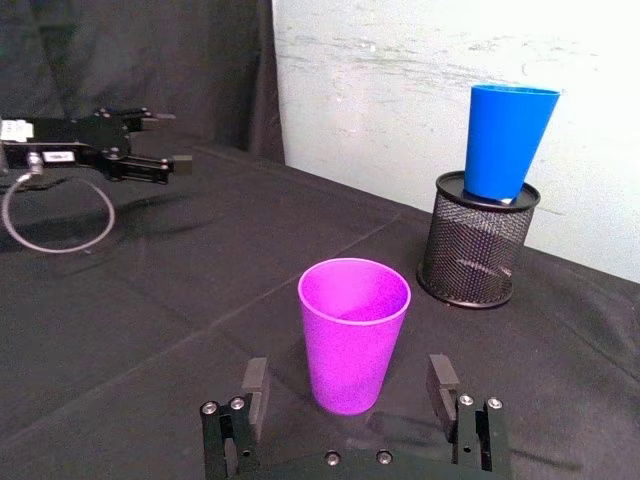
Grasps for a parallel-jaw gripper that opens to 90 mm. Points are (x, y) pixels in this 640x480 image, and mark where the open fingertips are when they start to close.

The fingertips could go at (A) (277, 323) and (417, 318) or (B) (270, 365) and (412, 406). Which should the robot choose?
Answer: A

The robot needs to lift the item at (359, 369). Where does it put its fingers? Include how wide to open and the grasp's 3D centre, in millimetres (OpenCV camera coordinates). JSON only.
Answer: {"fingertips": [[279, 320], [422, 336]], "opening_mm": 85, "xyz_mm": [18, 52, 234]}

